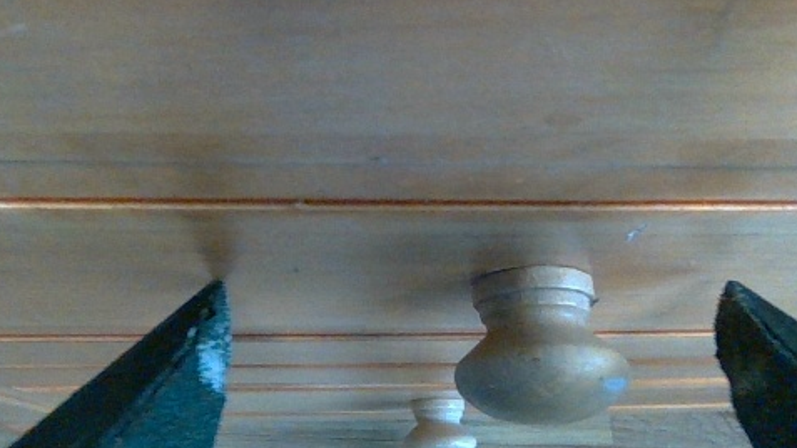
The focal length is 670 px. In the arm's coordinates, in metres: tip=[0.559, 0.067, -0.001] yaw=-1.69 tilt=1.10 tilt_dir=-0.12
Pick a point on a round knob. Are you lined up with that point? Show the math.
Round knob: at (537, 370)
Going straight down, the gripper lands at: (459, 297)
Offset right in the picture: about 0.010 m
Offset up in the picture: about -0.012 m
Picture right, in the arm's axes = (cos(yaw), sin(yaw)) = (cos(-1.69), sin(-1.69)) = (-0.119, -0.993)
Picture up, in the arm's axes = (-sin(yaw), cos(yaw)) = (0.993, -0.119)
Move = offset right * picture right + offset up * picture up = 0.010 * (-0.119, -0.993) + (-0.012) * (0.993, -0.119) = (-0.013, -0.009) m
New position = tip + move = (0.559, 0.067) + (-0.013, -0.009) = (0.546, 0.058) m
Distance to move = sqrt((-0.013)^2 + (-0.009)^2) = 0.016 m
Lined up (within 0.02 m)? 0.016 < 0.02, so yes
